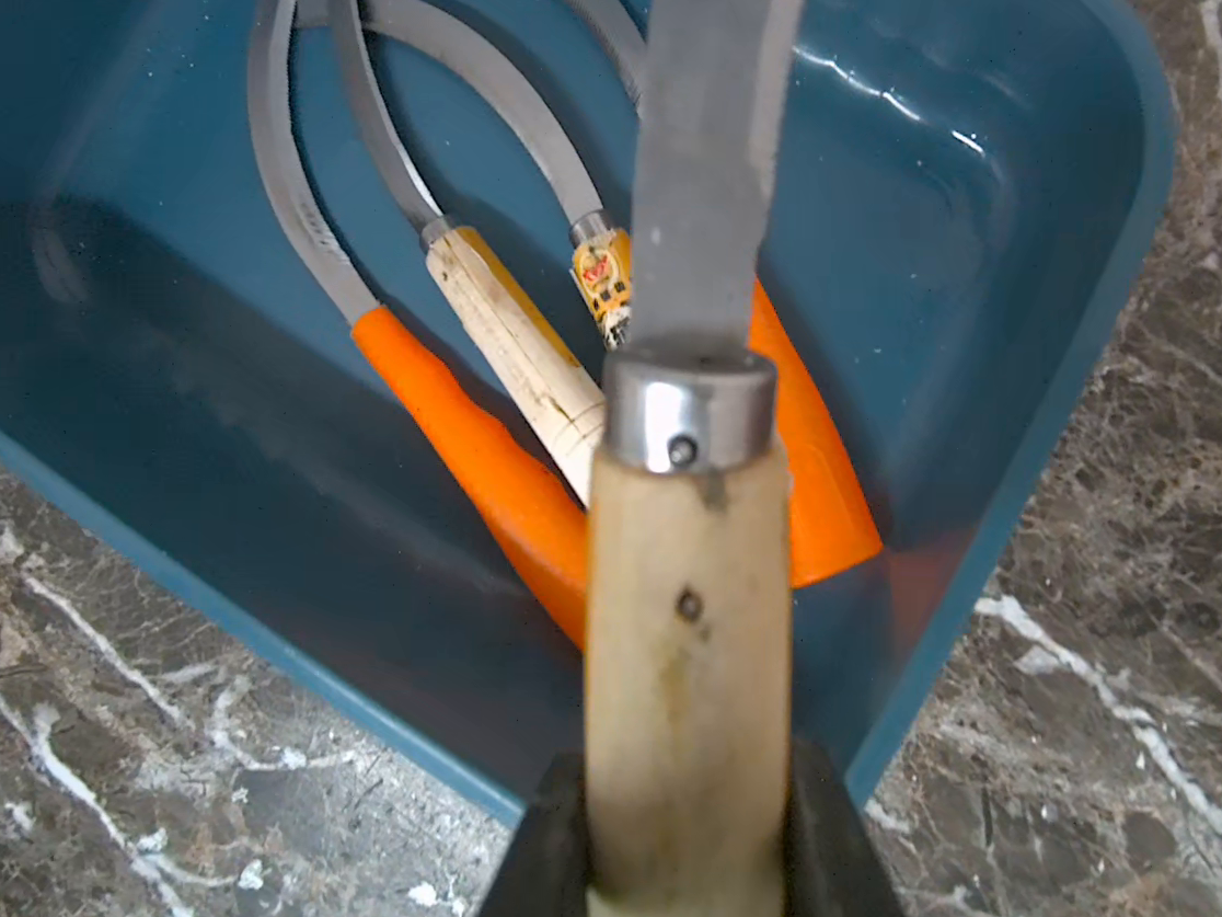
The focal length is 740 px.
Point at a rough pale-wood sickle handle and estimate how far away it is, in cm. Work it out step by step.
Position in the image: (687, 701)
Opposite edges: (586, 735), (788, 739)
Span in pixels = √((788 - 586)² + (739 - 735)²) = 202 px
True span ≈ 1.9 cm
Depth = focal length · true span / span in pixels = 740 · 1.9 / 202 = 7.0 cm
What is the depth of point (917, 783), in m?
0.24
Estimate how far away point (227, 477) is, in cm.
23.7
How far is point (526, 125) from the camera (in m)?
0.26
